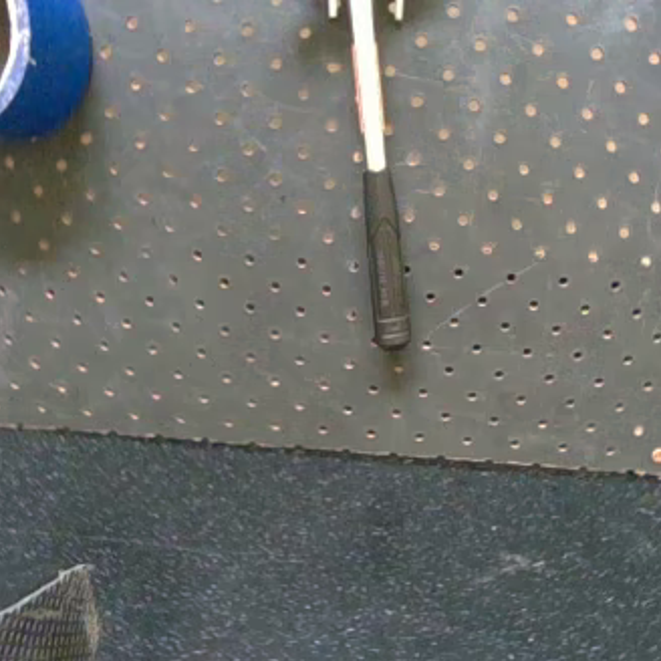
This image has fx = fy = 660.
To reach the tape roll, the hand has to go left.
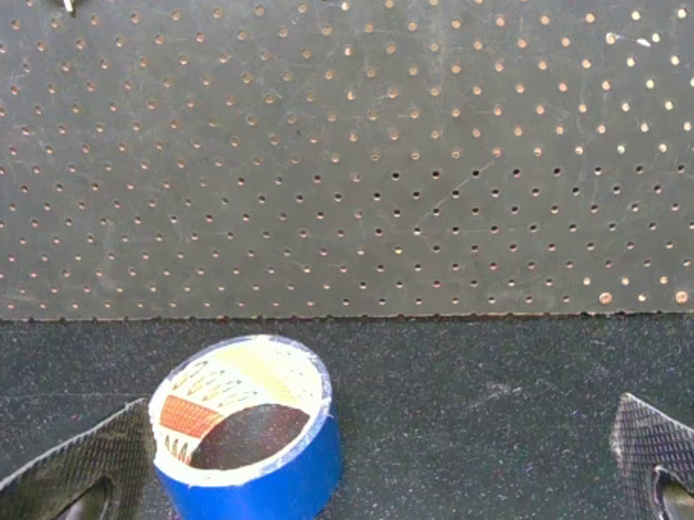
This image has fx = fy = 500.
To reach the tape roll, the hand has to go left.
